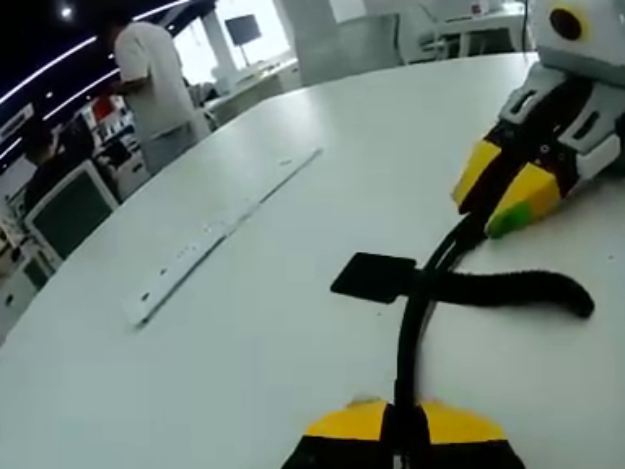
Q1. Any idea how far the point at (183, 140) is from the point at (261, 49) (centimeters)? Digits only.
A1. 379.8

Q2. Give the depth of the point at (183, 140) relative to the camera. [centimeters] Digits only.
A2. 162.5

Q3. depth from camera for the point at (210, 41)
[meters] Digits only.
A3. 5.298

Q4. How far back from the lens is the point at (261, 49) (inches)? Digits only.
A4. 183.2

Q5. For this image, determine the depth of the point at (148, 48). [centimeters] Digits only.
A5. 135.6

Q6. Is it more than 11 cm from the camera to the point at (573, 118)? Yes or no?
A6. Yes

